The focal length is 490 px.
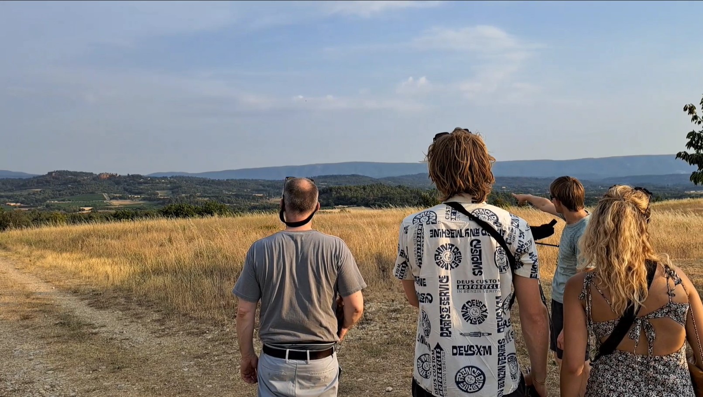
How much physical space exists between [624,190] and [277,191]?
52.5 m

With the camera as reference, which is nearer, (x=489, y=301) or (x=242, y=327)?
(x=489, y=301)

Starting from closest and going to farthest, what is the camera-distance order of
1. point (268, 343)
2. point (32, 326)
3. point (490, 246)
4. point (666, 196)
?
point (490, 246) < point (268, 343) < point (32, 326) < point (666, 196)

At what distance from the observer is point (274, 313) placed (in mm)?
2611

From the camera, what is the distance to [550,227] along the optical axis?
272 centimetres

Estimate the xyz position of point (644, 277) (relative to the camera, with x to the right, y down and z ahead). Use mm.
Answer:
(1221, 330, 2041)

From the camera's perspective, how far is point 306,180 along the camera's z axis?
2723 mm

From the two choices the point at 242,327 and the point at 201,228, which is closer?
the point at 242,327

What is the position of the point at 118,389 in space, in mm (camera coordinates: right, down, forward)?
(-2310, 1889, 4844)

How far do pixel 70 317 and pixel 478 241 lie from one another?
7.69m

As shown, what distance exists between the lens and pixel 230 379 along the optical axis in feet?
16.4

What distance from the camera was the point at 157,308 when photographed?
793 cm

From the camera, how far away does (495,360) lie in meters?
2.05

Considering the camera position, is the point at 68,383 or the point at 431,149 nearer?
the point at 431,149

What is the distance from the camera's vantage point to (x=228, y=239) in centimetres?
1202

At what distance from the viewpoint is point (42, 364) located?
5.62 meters

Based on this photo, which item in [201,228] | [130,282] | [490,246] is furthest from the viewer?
[201,228]

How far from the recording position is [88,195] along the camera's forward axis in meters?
61.8

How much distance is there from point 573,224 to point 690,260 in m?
8.20

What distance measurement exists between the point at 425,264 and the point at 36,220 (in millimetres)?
31247

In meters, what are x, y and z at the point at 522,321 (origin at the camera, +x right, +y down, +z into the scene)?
(0.74, 0.54, 2.13)

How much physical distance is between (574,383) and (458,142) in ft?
4.01

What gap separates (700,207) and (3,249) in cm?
2826
